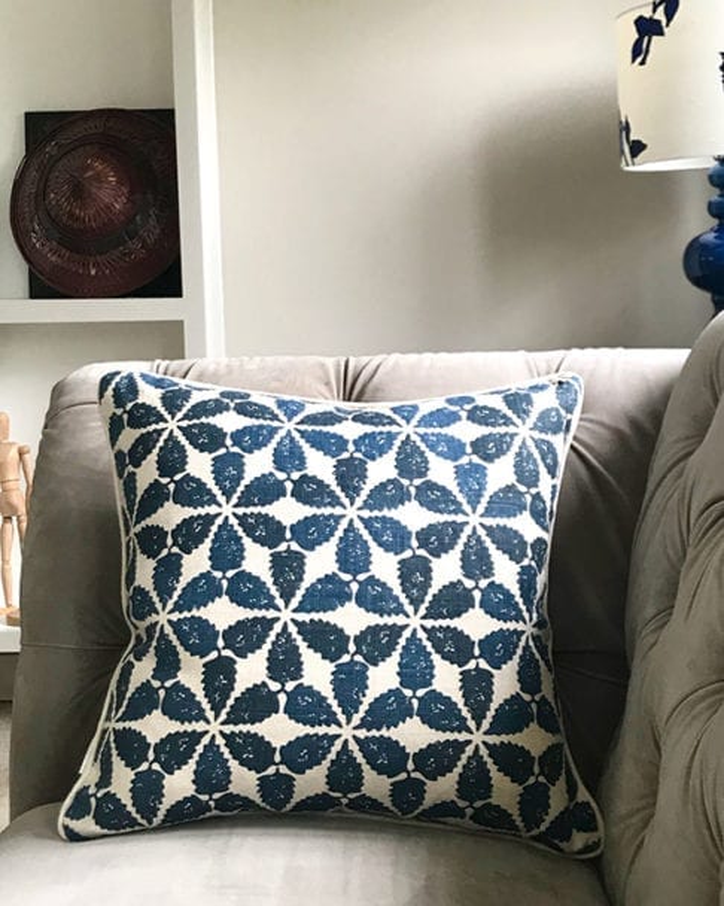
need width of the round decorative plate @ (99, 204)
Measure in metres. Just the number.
0.3
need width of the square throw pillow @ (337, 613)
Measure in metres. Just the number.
0.4
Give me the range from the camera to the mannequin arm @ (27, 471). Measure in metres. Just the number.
3.2
